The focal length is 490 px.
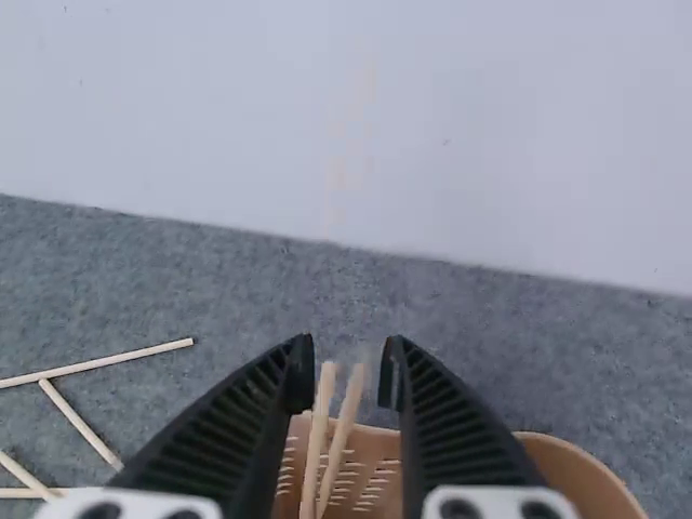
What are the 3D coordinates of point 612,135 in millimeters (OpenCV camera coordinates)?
(181, -88, 347)

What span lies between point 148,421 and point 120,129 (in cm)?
22.3

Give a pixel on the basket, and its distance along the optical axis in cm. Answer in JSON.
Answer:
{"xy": [373, 463], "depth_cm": 22.4}

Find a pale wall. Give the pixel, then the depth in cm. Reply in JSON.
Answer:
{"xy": [346, 108], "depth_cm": 35.2}

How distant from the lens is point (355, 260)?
0.453m

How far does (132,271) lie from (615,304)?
1.429 ft

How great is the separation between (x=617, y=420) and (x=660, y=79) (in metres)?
0.254

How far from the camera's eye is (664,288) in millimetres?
468

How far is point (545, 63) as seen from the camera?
312mm

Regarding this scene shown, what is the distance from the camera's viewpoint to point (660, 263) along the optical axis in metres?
0.444

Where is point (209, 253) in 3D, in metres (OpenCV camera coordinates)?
(-0.131, -0.006, 0.435)

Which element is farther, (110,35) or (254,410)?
(110,35)

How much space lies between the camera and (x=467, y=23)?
0.298m

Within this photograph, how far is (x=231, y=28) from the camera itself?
31.4 cm

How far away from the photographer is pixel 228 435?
0.090 meters

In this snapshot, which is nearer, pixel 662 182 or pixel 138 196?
pixel 662 182

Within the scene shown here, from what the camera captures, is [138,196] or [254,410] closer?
[254,410]

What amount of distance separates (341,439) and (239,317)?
21.1 cm

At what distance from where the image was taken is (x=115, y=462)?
32.1 cm
